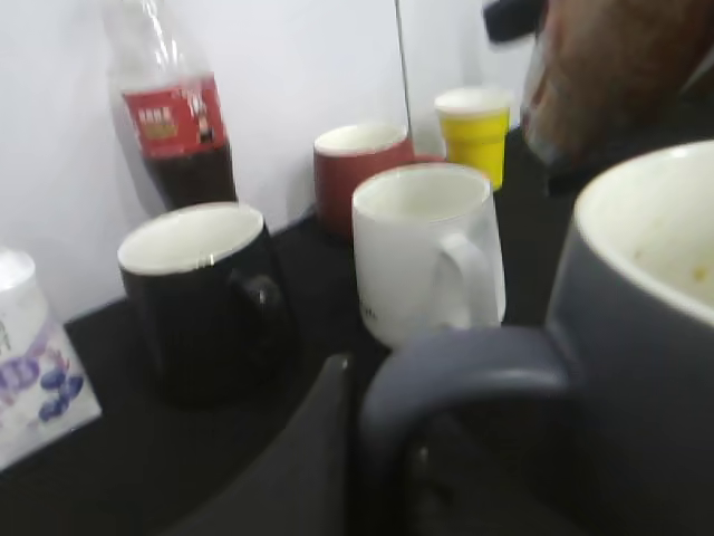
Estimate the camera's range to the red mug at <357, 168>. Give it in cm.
Maybe 42.4 cm.
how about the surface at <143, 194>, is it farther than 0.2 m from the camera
Yep
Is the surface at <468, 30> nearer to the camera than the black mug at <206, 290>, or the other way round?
Pretty sure it's the black mug at <206, 290>.
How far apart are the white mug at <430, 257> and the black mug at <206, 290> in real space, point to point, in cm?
I'd say 11.5 cm.
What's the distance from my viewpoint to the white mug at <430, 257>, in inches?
Approximately 11.3 in.
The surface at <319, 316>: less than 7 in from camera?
Nope
